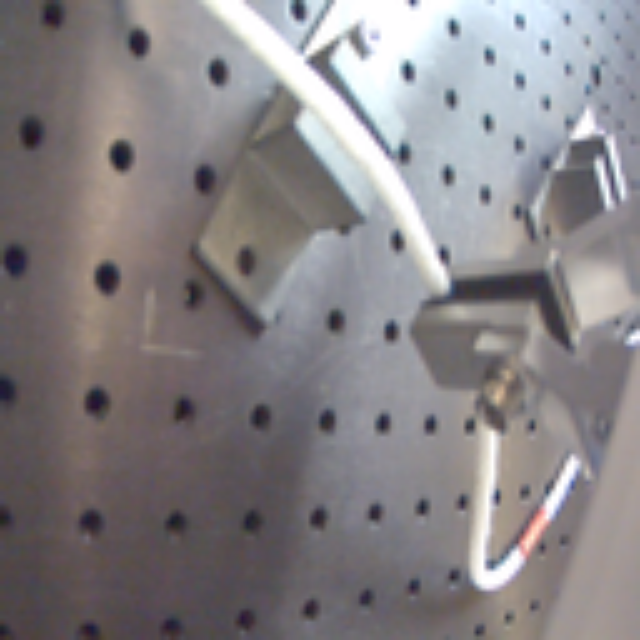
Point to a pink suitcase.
No pink suitcase in view, so I can't say.
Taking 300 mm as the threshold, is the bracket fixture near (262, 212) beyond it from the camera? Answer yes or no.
no
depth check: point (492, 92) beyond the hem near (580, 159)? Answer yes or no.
The camera can't see the hem from here.
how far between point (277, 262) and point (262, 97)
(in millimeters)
Best guess: 38 mm.
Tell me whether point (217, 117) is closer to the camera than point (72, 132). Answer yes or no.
no
